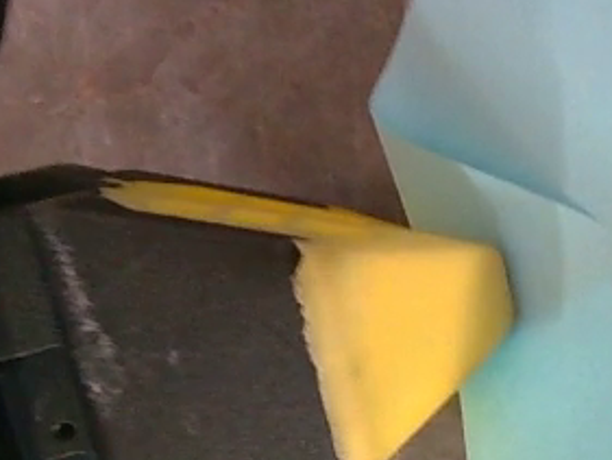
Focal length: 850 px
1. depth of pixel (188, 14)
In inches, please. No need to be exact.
The depth is 9 inches.
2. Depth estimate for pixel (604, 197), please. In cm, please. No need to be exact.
Roughly 12 centimetres from the viewpoint.
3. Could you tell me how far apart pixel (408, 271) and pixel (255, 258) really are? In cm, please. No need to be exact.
Close to 2 centimetres.
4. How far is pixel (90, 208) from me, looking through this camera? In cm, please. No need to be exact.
It's 12 centimetres away.
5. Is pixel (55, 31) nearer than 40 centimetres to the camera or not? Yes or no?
Yes
